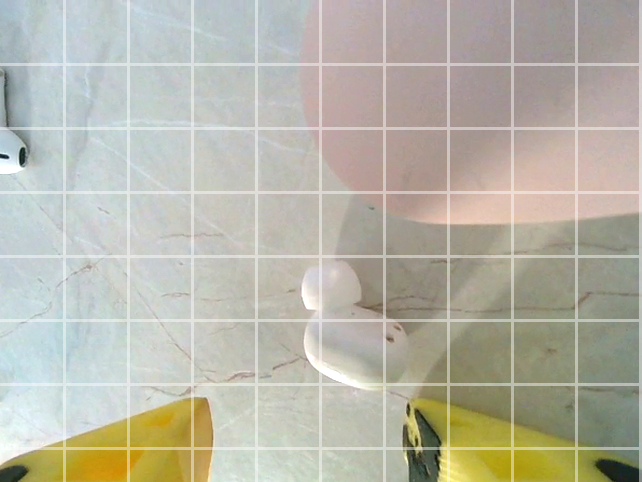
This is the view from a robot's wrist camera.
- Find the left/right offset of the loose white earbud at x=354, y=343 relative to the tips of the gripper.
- Right 0.009 meters.
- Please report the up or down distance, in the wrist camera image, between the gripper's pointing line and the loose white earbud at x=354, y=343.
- Up 0.023 meters.
